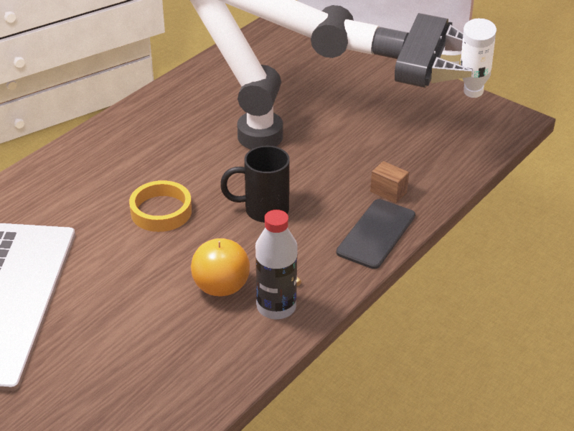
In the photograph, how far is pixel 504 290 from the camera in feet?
7.92

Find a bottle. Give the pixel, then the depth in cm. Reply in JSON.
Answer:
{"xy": [478, 54], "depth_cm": 146.6}

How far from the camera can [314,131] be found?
67.01 inches

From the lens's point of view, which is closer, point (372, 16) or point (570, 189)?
point (372, 16)

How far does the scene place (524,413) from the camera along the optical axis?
213.3 centimetres

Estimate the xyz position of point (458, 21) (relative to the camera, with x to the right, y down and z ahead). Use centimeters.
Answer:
(42.2, -47.6, 247.4)

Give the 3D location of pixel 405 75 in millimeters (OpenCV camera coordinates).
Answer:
(176, -208, 1492)

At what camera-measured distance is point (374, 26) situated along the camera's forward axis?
5.049ft

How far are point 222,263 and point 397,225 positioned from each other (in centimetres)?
30.0

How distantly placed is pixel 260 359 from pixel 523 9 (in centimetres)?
247.0

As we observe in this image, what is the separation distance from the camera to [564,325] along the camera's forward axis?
2327 millimetres

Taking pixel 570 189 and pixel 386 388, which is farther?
pixel 570 189

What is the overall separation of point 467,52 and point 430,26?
0.09m

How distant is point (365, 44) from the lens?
5.035ft

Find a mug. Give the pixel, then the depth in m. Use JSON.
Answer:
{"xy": [262, 184], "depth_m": 1.474}

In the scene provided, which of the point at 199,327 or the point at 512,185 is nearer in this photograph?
the point at 199,327

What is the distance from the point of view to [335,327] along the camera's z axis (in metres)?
1.36

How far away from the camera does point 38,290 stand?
4.564ft

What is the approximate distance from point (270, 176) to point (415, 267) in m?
1.08
